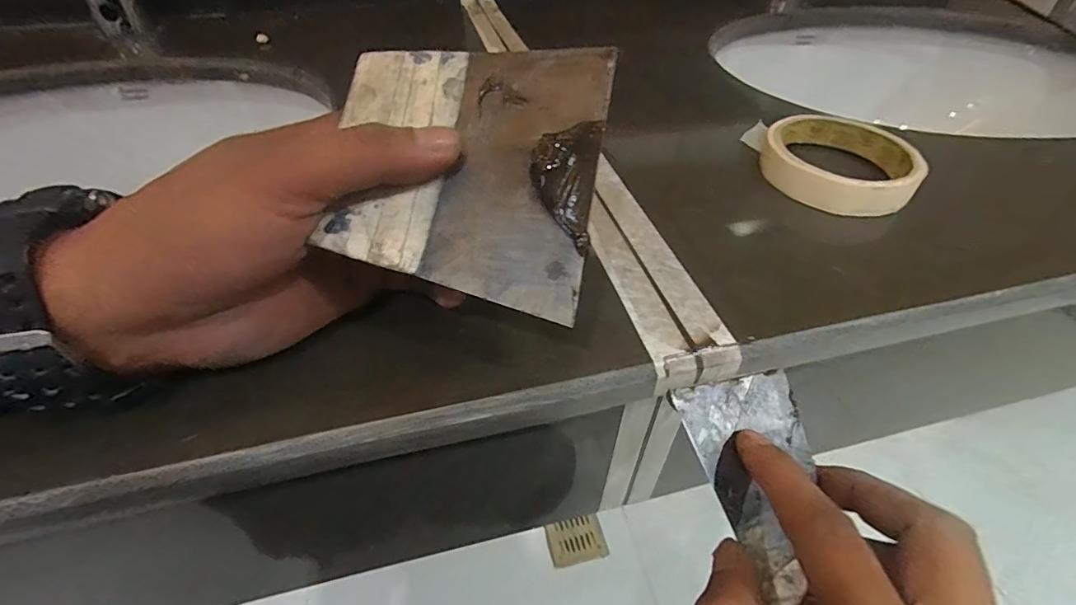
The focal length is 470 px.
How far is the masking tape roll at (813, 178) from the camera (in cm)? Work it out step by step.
Edge pixels: (741, 137), (927, 176)
Actual span ≈ 11.8 cm
Span in the image = √((927 − 741)² + (176 − 137)²) = 190 px
Distance from the camera = focal length × actual span ÷ span in the image = 470 × 11.8 ÷ 190 = 29.2 cm
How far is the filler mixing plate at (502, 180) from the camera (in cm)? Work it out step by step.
Edge pixels: (309, 238), (588, 236)
Actual span ≈ 10.1 cm
Span in the image = √((588 − 309)² + (238 − 236)²) = 279 px
Distance from the camera = focal length × actual span ÷ span in the image = 470 × 10.1 ÷ 279 = 17.0 cm
